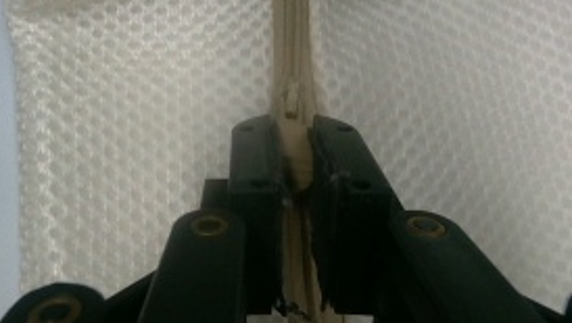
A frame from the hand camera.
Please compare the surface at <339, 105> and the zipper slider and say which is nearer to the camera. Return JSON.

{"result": "zipper slider"}

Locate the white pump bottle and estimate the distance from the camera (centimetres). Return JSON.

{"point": null, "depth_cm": null}

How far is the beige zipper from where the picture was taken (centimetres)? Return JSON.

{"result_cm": 11.6}

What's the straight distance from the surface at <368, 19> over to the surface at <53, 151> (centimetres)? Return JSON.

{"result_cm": 9.2}

